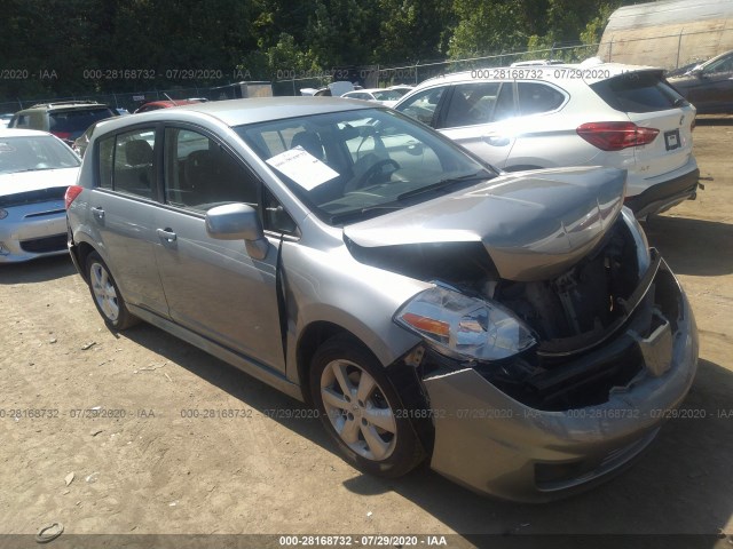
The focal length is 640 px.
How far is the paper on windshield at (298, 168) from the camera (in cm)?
344.7
